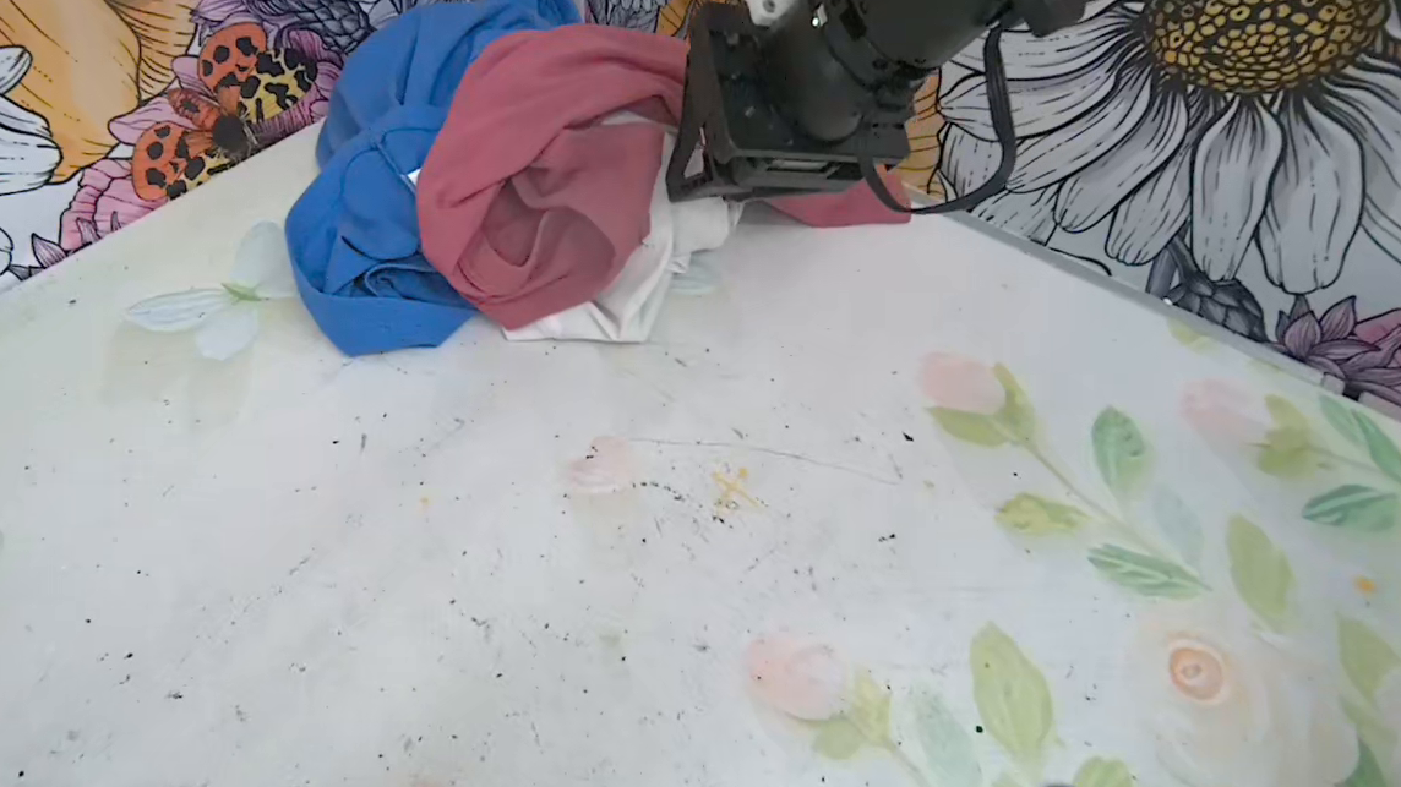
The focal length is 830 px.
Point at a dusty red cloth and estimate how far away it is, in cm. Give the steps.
Pixel: (533, 193)
Edge pixels: (499, 325), (582, 26)
Apparent span = √((582 - 499)² + (325 - 26)²) = 310 px
Actual span ≈ 16.7 cm
Depth = focal length × actual span / apparent span = 830 × 16.7 / 310 = 44.7 cm
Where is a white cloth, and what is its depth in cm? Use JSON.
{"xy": [688, 224], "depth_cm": 46.7}
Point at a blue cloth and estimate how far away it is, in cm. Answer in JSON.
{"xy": [377, 295], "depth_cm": 45.4}
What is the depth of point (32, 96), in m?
0.50
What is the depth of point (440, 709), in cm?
34.1
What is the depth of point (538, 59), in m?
0.46
